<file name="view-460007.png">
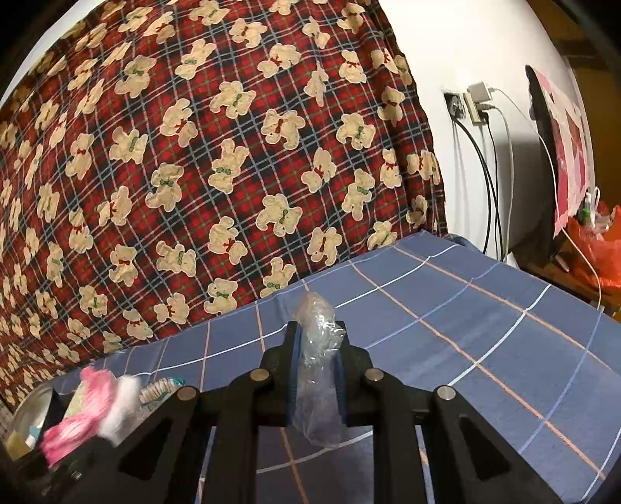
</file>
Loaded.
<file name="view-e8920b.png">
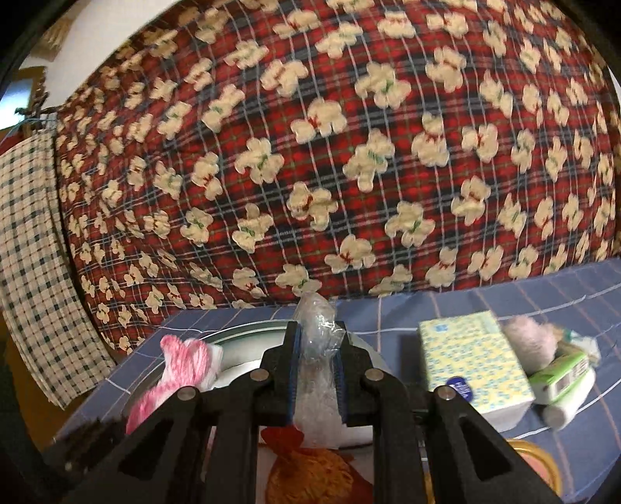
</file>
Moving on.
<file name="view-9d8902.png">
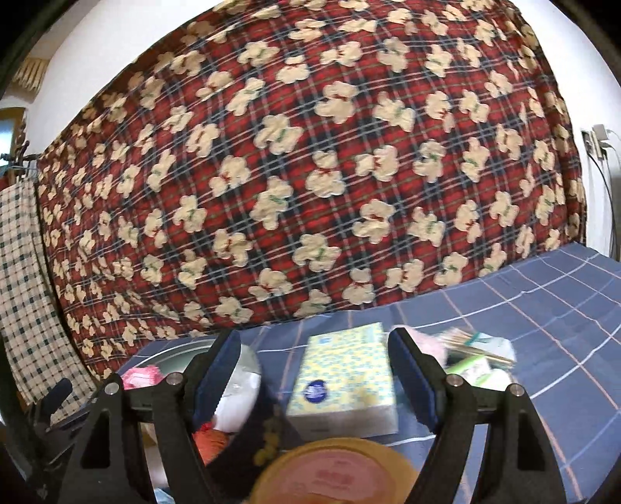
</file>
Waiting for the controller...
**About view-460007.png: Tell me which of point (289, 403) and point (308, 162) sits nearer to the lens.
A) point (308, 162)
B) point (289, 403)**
B

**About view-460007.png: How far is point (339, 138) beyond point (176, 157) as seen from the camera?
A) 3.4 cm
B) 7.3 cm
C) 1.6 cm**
B

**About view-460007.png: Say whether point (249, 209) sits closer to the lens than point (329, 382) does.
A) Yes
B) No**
B

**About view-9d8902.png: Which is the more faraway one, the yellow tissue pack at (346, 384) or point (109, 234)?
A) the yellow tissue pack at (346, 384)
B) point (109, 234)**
B

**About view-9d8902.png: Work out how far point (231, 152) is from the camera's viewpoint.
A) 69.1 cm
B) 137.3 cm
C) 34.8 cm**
C

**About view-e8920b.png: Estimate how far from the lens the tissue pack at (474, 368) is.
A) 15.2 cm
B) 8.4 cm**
A

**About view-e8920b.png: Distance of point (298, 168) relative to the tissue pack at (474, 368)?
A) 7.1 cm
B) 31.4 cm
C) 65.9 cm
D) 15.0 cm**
B

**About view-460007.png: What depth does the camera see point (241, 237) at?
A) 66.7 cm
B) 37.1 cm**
B

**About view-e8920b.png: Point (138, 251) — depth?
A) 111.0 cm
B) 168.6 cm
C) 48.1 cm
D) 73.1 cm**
C

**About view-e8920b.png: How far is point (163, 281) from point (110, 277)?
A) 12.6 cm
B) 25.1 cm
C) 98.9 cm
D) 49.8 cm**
B

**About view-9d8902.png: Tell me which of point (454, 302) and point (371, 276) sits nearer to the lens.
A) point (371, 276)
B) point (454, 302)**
B

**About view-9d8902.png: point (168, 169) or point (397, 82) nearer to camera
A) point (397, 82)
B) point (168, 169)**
A

